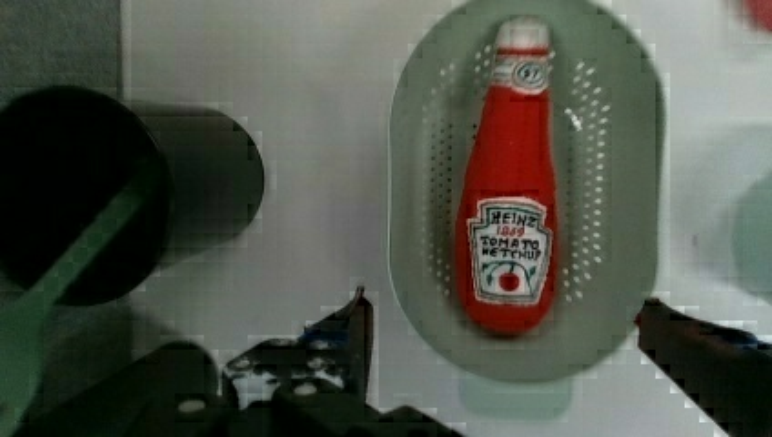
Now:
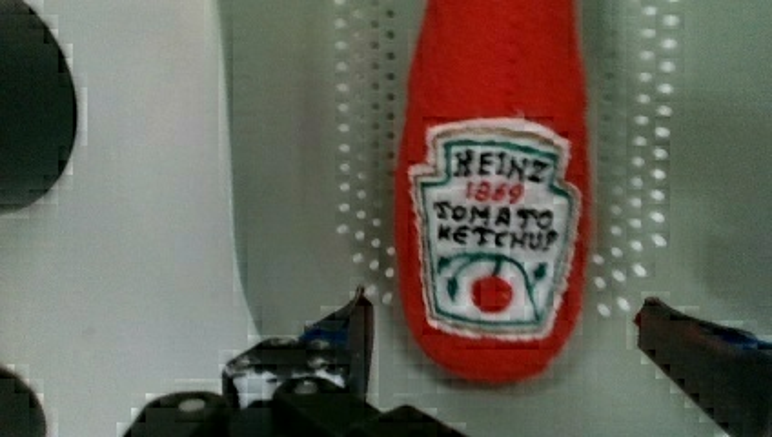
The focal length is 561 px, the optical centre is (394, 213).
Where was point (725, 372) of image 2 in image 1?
on the gripper
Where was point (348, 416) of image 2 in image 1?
on the gripper
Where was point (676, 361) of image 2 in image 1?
on the gripper
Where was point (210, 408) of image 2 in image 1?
on the gripper
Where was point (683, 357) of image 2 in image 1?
on the gripper
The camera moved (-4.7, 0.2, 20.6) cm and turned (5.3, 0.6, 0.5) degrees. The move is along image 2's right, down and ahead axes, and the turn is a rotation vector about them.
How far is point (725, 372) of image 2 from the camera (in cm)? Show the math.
Match in image 1: it moves with the camera, so can't triangulate
Depth by eye ≈ 12.9 cm
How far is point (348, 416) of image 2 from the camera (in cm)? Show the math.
Match in image 1: it moves with the camera, so can't triangulate
Depth by eye ≈ 9.4 cm
